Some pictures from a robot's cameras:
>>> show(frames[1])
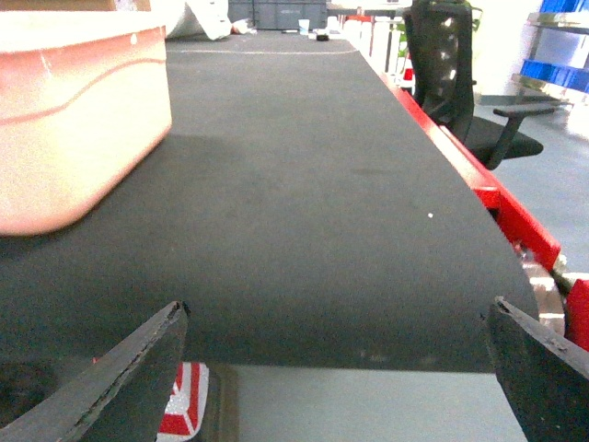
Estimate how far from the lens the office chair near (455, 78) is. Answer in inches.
about 59.3 in
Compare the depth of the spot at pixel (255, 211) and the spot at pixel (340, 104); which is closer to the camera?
the spot at pixel (255, 211)
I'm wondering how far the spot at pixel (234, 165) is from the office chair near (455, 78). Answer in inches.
about 55.0 in
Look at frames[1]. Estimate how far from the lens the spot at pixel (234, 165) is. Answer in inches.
about 16.9 in
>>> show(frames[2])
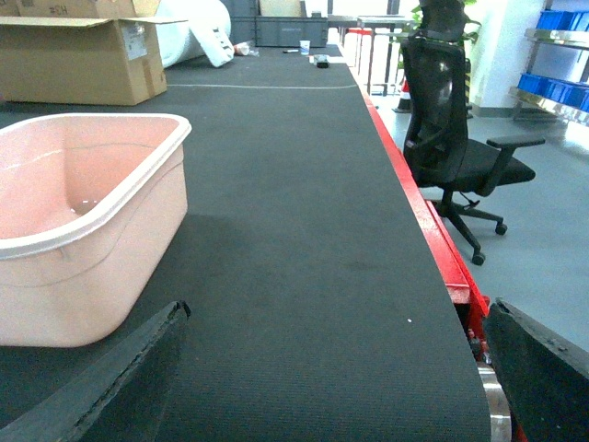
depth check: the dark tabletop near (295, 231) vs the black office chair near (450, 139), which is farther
the black office chair
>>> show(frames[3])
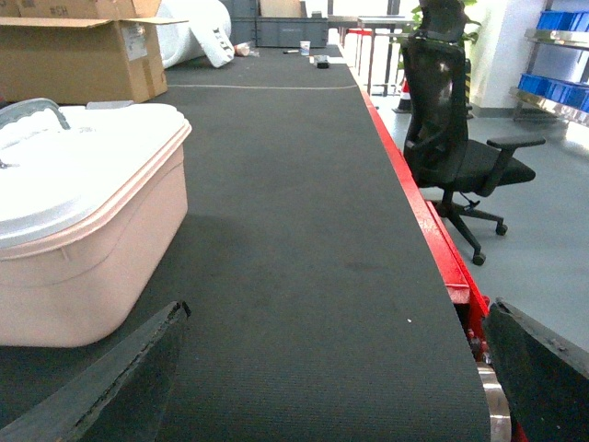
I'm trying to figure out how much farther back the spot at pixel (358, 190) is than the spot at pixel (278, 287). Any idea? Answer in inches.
about 9.1 in
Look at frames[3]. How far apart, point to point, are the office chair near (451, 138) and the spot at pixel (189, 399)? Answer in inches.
about 64.5 in
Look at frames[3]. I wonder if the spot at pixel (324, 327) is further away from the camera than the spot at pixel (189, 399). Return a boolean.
true
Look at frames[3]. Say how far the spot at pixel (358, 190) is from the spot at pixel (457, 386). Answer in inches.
about 15.8 in
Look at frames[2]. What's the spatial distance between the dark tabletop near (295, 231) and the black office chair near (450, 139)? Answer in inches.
about 53.7 in
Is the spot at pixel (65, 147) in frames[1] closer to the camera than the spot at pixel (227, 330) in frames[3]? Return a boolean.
true
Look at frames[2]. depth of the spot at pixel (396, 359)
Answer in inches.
about 13.8 in
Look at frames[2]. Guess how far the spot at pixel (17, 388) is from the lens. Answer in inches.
about 12.7 in
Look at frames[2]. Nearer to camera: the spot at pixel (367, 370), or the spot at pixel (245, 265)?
the spot at pixel (367, 370)
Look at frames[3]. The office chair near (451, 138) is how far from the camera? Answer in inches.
about 65.1 in
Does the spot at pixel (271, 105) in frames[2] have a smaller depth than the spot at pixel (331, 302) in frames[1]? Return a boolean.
false
